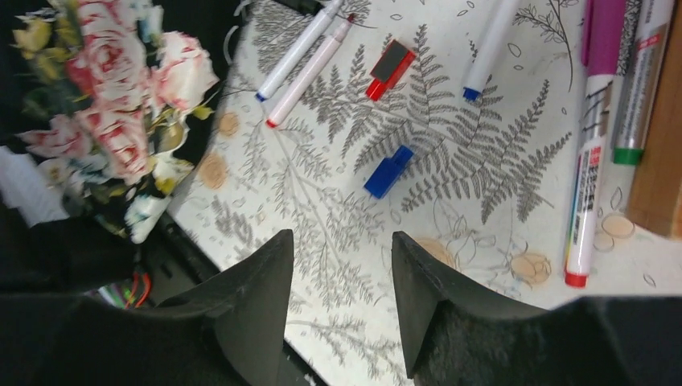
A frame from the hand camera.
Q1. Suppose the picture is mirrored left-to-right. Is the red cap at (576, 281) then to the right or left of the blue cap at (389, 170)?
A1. Left.

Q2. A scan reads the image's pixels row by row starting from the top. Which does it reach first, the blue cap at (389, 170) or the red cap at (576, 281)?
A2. The blue cap.

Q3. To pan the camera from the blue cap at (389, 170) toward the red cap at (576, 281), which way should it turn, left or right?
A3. Right.

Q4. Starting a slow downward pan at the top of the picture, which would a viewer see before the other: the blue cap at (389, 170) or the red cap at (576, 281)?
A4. The blue cap.

